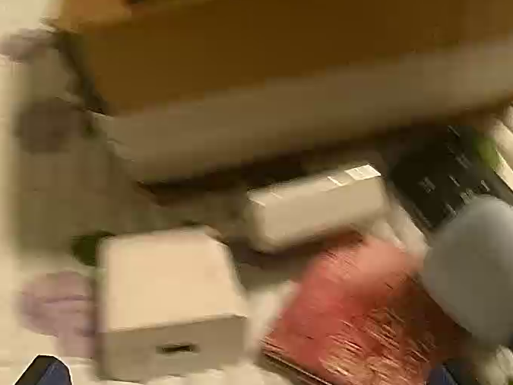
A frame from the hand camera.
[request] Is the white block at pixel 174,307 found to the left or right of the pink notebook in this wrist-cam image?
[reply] left
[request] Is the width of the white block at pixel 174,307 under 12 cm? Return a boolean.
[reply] true
